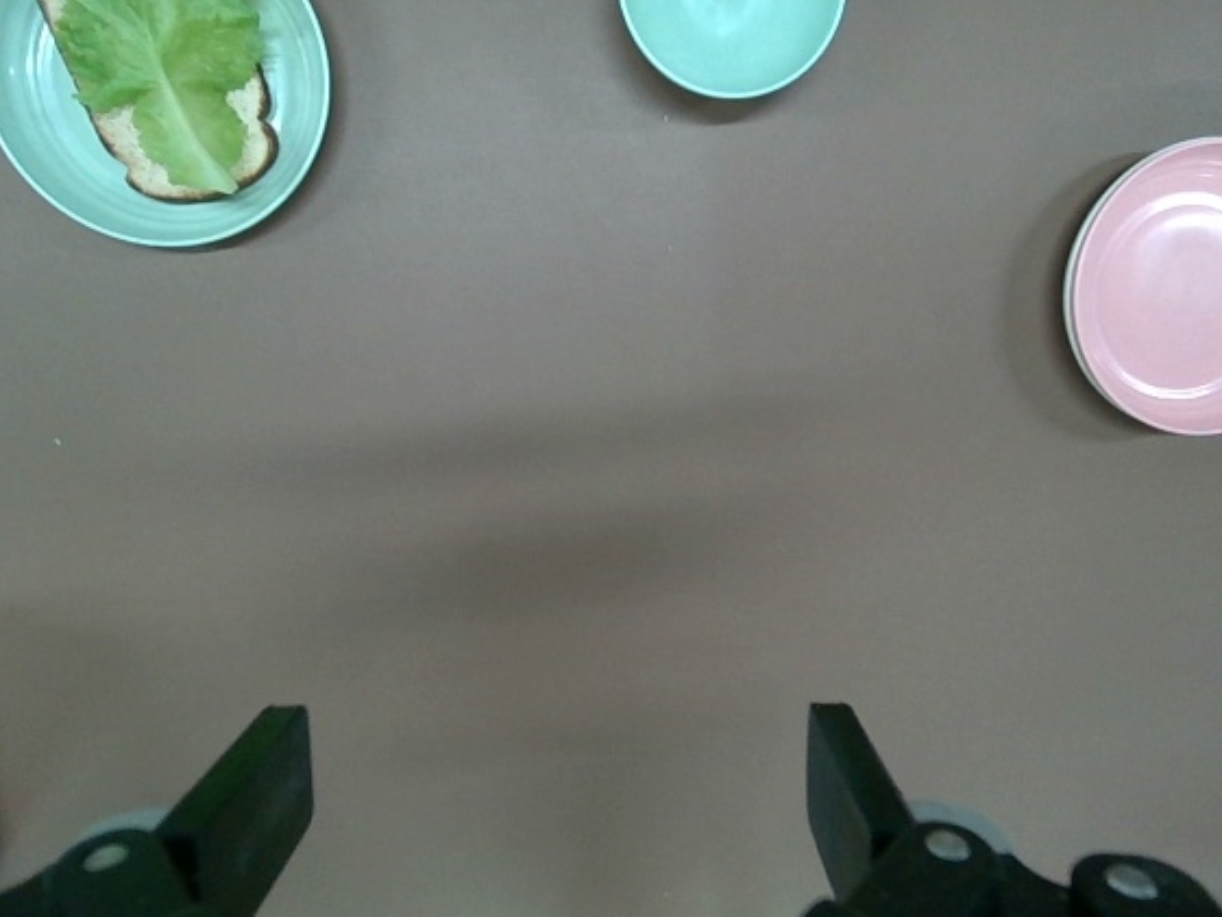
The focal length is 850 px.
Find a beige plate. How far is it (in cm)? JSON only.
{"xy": [1070, 321], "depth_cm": 56.7}
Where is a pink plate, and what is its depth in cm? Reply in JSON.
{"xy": [1194, 288], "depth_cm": 57.9}
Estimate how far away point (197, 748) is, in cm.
59.0
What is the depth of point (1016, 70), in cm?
55.4
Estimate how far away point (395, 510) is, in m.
0.571
